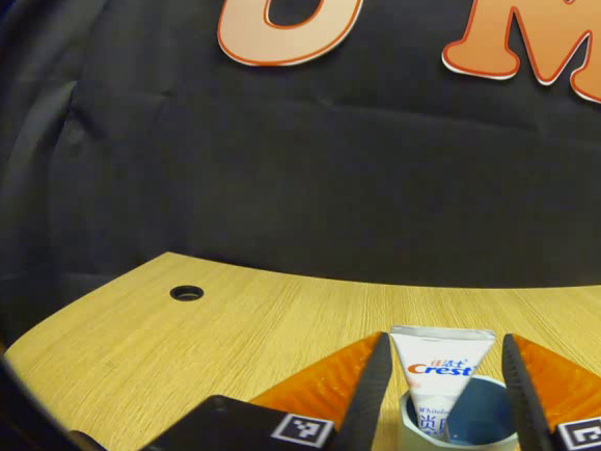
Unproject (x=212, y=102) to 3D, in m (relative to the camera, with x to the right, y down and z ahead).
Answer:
(-0.186, -0.245, 0.580)

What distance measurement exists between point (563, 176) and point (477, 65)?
26.1 centimetres

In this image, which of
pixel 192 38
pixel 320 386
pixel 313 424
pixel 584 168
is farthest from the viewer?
pixel 192 38

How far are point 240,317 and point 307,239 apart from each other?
8.12 inches

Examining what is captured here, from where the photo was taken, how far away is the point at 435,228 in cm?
51.7

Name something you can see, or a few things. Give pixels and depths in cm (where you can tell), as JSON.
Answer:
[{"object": "white toothpaste tube", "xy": [441, 363]}, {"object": "wooden desktop", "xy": [194, 354], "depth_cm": 36.7}]

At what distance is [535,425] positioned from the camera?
2.37 inches

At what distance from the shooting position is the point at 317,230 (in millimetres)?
582

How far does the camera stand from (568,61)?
34.5cm

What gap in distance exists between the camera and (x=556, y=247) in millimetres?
456

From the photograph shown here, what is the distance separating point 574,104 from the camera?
369mm

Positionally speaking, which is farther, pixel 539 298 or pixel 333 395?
pixel 539 298

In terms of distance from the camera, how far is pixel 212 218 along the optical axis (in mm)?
648

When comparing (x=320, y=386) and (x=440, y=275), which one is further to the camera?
(x=440, y=275)

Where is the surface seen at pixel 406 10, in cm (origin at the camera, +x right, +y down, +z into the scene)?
(13.4, -39.6, 41.9)

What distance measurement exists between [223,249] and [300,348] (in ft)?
1.08

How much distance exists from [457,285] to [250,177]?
430 millimetres

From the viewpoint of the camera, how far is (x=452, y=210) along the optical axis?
0.50m
